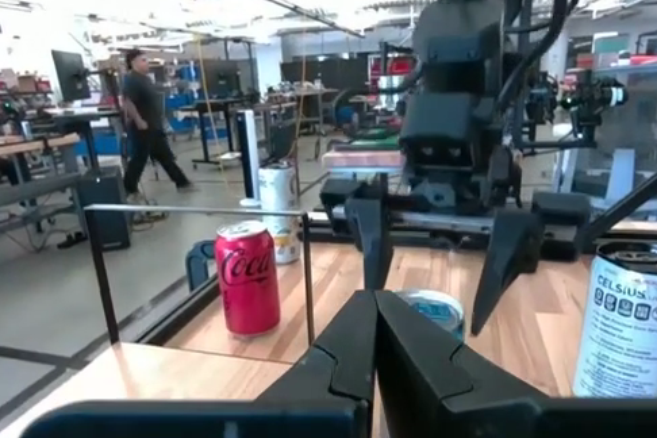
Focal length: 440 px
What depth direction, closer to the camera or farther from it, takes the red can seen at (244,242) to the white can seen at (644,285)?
closer
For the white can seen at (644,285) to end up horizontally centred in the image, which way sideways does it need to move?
left
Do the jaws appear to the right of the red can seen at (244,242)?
yes
